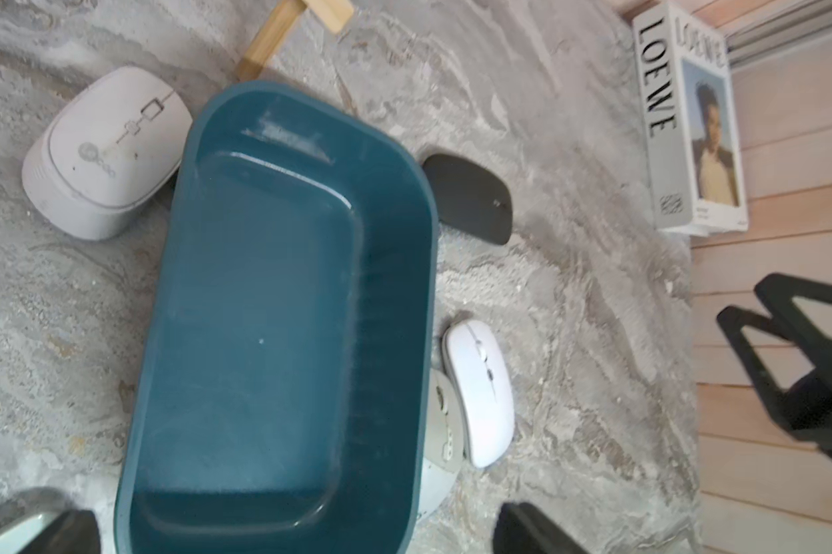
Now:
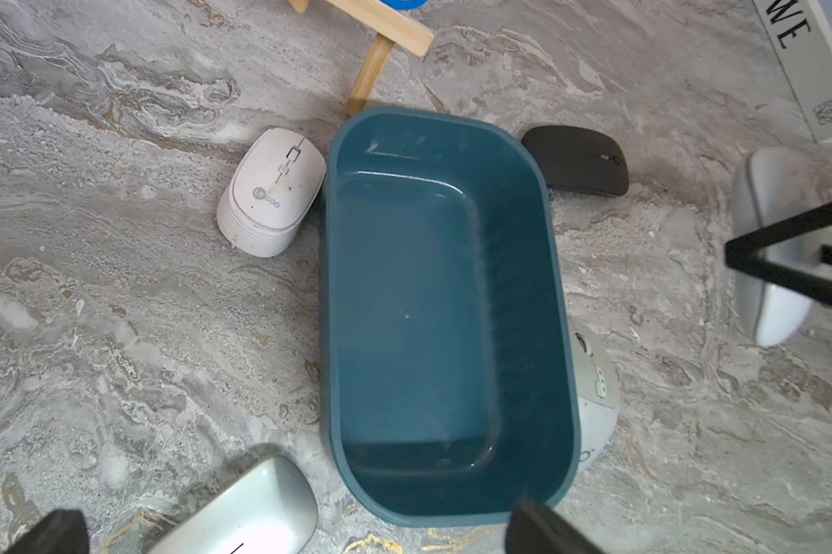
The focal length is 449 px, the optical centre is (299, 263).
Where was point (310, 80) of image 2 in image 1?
[198, 18]
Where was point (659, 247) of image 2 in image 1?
[522, 302]
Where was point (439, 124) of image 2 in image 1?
[340, 124]
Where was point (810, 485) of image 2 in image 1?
[590, 537]
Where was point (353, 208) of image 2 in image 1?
[220, 194]
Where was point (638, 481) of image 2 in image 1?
[458, 535]
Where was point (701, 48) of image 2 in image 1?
[593, 116]
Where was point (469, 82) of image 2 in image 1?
[384, 83]
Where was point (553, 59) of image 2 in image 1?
[470, 84]
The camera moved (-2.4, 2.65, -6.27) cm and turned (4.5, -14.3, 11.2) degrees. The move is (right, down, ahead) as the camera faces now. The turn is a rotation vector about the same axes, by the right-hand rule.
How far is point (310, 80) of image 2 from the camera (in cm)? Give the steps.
Match in image 1: (198, 18)
Lens distortion: small, but non-square pixels can throw off triangulation
Depth by eye ≈ 36.6 cm
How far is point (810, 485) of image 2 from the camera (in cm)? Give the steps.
Match in image 1: (590, 537)
Lens distortion: small, but non-square pixels can throw off triangulation
Depth by eye ≈ 38.8 cm
